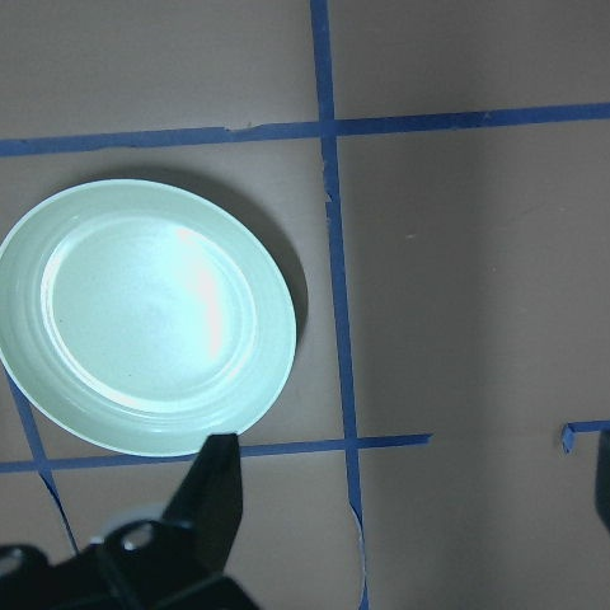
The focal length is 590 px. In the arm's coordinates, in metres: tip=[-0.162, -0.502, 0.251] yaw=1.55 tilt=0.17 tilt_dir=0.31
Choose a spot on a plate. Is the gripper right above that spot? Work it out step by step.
Plate: at (142, 324)
Spot straight below the gripper: (378, 227)
Offset right in the image ~ -0.163 m
Offset up in the image ~ -0.061 m
Image right, in the arm's axes = (cos(yaw), sin(yaw)) = (cos(1.55), sin(1.55)) = (0.021, 1.000)
Image up, in the arm's axes = (-sin(yaw), cos(yaw)) = (-1.000, 0.021)
Move = offset right * image right + offset up * image up = -0.163 * (0.021, 1.000) + (-0.061) * (-1.000, 0.021) = (0.058, -0.164) m
New position = tip + move = (-0.162, -0.502) + (0.058, -0.164) = (-0.104, -0.666) m
Length of the move = sqrt(0.058**2 + (-0.164)**2) = 0.174 m
Lined up (within 0.02 m)? 0.174 >= 0.02, so no
